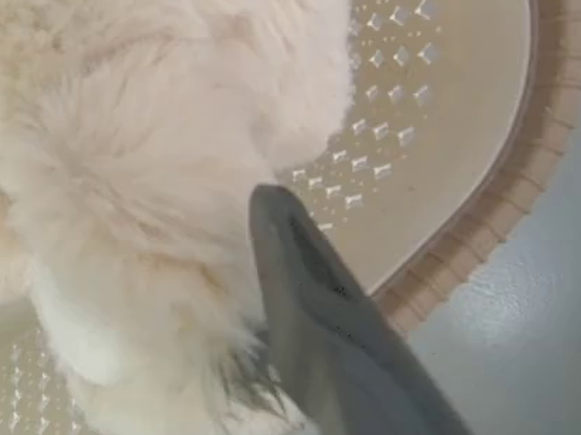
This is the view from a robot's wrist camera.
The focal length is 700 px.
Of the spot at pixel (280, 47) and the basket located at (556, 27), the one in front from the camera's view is the spot at pixel (280, 47).
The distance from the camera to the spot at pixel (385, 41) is 0.222 metres.
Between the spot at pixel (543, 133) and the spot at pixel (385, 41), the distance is 0.059 metres.
